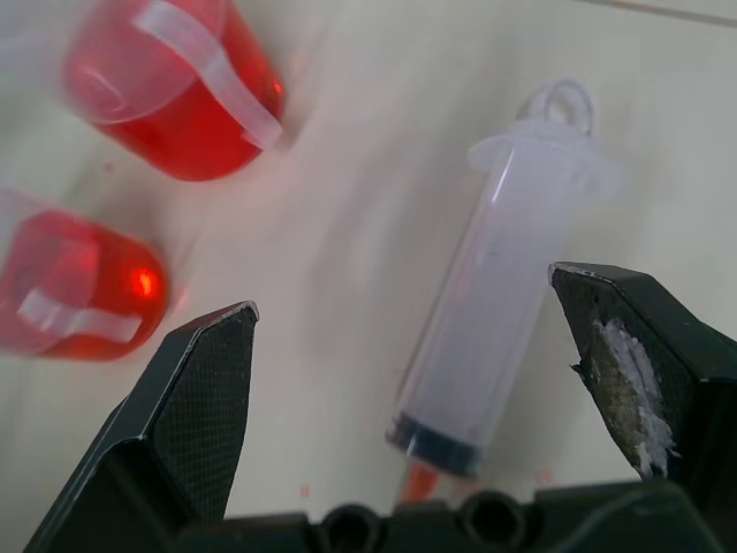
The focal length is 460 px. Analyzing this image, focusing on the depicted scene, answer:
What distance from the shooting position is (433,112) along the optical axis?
0.617ft

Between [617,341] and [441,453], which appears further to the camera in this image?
[441,453]

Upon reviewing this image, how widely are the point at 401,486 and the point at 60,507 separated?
0.111 meters

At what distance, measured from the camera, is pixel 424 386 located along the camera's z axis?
14.7cm

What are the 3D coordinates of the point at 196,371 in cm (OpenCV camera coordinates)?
(-2.6, 1.5, 7.2)

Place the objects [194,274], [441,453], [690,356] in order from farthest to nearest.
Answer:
[194,274]
[441,453]
[690,356]

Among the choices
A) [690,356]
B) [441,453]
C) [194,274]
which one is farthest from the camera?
[194,274]

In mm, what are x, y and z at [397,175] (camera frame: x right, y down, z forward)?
(15, -40, 185)

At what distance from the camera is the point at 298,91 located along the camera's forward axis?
211mm

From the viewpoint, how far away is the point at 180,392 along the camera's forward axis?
67 mm

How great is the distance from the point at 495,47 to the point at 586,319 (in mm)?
143

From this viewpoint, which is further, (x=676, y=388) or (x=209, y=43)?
(x=209, y=43)

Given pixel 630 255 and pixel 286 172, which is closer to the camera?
pixel 630 255

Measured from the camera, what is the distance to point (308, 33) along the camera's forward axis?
0.217 m

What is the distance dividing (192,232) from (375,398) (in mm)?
113

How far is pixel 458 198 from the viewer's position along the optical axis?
17.2 cm

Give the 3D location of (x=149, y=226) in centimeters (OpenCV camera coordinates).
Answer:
(-10.0, -2.3, 21.3)

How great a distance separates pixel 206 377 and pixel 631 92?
17.4 centimetres

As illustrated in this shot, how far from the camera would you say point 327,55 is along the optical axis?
211 millimetres

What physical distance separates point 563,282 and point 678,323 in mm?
31

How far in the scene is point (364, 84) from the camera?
0.664ft

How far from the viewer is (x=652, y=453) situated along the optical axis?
6.8cm

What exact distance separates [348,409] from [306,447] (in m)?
0.020
